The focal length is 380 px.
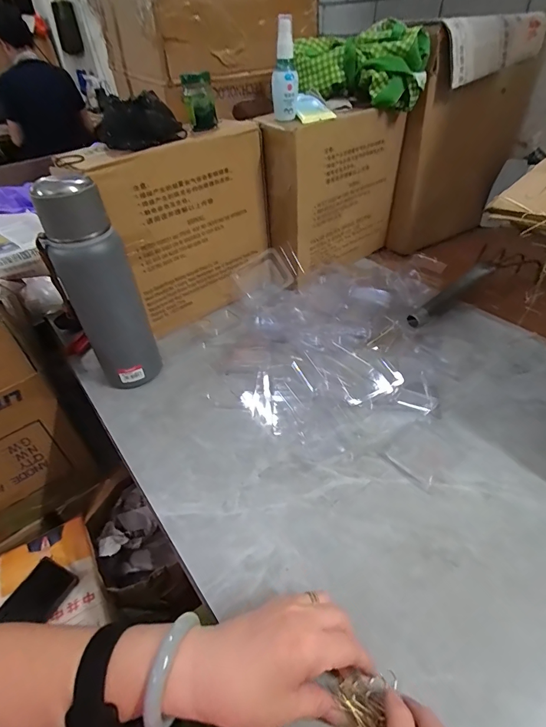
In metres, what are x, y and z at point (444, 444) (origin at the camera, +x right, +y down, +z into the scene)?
(0.208, 0.098, 0.457)

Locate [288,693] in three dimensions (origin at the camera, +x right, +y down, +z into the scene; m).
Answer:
(0.010, 0.219, 0.251)

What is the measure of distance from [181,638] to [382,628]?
0.554 feet

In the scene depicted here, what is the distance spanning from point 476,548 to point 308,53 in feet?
2.543

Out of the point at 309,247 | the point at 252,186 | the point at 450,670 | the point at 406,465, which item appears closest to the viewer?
the point at 450,670

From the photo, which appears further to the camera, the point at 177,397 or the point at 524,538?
the point at 177,397

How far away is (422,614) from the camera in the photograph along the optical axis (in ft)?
1.076

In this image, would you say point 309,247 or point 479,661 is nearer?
point 479,661

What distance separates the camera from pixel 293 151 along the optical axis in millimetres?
570

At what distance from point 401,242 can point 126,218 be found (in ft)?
1.962

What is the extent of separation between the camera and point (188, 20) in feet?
2.113

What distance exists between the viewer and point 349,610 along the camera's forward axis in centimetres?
32.9

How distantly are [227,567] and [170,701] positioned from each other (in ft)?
0.417

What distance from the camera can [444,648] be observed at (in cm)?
31.2

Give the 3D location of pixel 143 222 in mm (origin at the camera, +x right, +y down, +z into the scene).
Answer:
(-184, -200, 537)

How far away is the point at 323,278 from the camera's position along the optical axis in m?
0.695

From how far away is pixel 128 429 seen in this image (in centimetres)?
51.3

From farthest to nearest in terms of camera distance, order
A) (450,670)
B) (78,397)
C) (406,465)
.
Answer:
(78,397), (406,465), (450,670)

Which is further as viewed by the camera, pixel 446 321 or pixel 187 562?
pixel 446 321

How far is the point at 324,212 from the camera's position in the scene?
0.679m

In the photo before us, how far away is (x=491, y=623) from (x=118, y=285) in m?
0.519

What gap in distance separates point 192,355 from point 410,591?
42.7 cm

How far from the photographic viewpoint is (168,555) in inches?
28.58
